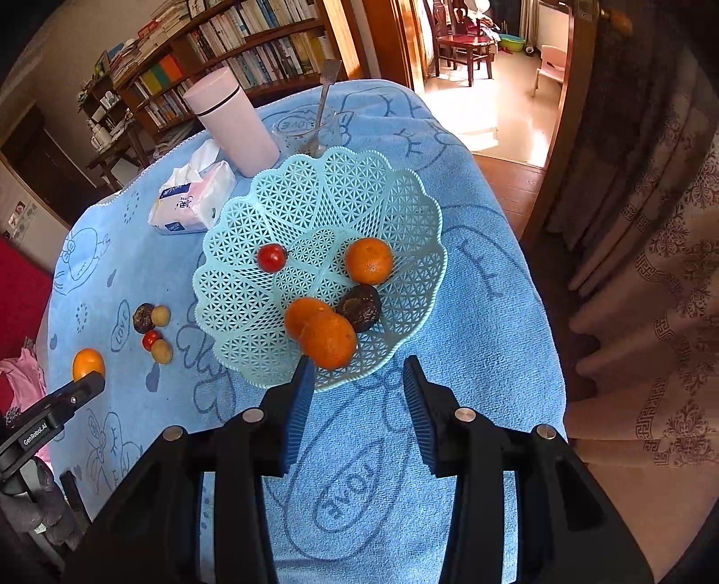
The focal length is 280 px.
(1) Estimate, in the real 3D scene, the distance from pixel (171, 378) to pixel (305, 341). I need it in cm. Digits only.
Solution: 19.7
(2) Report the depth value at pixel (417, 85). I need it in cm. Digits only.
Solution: 104.9
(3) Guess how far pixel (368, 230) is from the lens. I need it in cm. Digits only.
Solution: 25.5
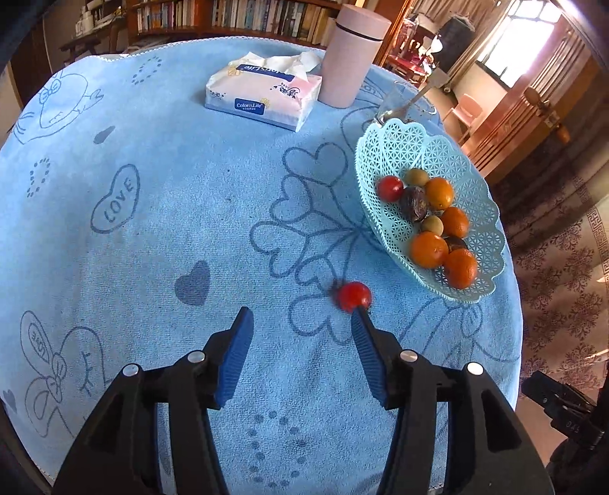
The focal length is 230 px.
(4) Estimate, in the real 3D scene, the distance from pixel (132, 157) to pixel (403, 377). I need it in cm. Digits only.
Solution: 29.9
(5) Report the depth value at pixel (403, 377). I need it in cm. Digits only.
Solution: 6.8
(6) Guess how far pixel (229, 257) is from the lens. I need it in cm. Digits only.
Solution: 18.8
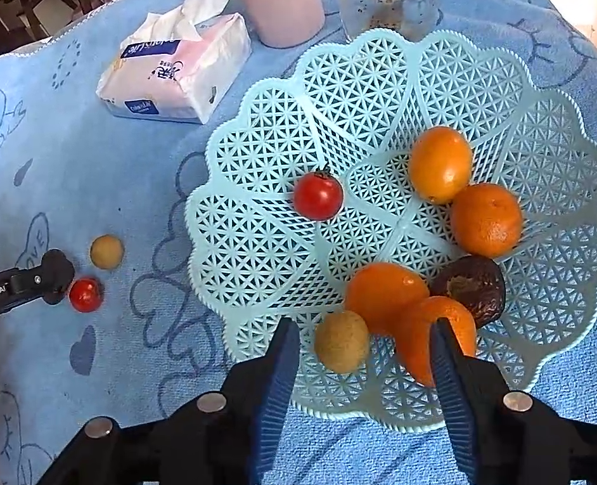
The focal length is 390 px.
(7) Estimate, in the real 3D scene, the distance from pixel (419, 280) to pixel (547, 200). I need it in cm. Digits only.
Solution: 8.4
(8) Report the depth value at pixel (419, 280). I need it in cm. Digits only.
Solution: 18.0
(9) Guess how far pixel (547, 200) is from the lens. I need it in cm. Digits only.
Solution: 17.6
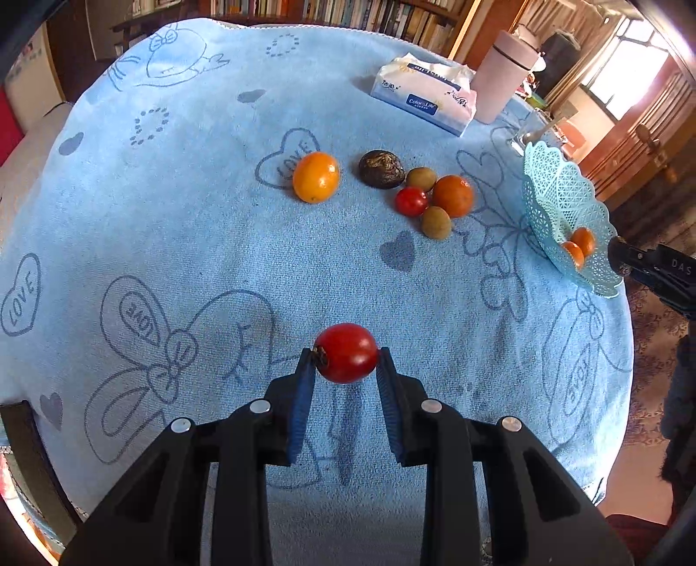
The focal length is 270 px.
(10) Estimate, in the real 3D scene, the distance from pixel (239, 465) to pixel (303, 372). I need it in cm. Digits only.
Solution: 4.9
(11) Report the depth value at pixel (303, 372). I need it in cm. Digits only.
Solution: 9.8
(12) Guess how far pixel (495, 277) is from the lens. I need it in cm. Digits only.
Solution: 22.0
